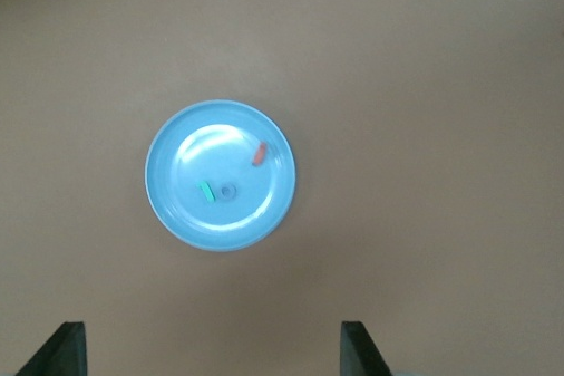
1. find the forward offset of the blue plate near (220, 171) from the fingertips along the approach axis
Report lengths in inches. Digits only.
16.7
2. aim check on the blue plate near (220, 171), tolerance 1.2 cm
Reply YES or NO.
NO
